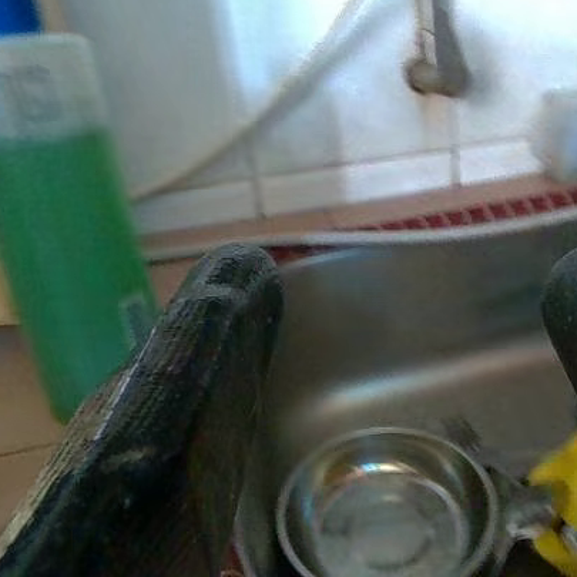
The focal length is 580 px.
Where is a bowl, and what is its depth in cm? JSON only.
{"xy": [389, 520], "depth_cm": 39.2}
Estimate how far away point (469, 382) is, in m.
0.500
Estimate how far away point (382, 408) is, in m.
0.478
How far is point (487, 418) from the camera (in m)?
0.463
